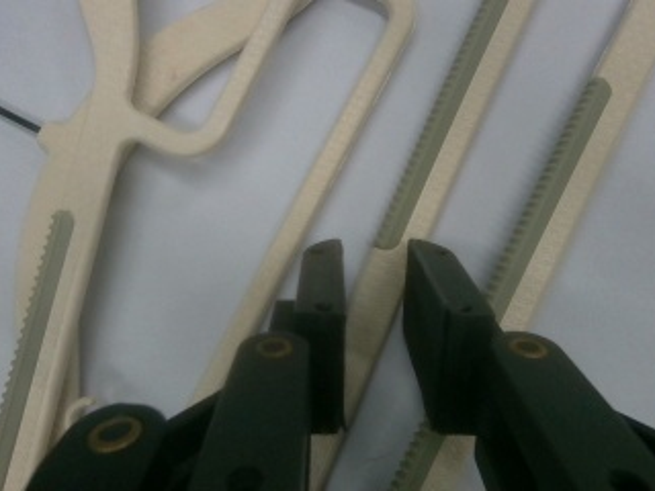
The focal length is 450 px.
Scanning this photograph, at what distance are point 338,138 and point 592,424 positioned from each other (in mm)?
86

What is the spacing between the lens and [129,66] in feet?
0.388

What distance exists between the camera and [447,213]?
0.369 feet

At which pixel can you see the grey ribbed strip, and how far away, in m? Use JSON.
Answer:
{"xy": [441, 113], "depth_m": 0.113}

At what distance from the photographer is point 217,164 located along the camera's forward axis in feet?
0.388

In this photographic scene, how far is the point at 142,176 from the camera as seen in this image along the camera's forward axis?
0.391 ft

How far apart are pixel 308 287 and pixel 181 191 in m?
0.058

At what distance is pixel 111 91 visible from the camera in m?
0.118

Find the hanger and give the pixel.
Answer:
(381,285)

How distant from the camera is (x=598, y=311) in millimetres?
107

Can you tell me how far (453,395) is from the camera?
0.071 meters

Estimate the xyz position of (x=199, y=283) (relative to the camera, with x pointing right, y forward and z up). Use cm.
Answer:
(-3.3, 11.4, -1.0)

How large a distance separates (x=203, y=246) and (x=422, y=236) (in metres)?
0.056

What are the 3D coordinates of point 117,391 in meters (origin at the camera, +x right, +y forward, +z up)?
(-0.053, 0.112, -0.037)

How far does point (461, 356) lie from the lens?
0.069 metres

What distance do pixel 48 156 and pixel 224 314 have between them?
0.064 metres
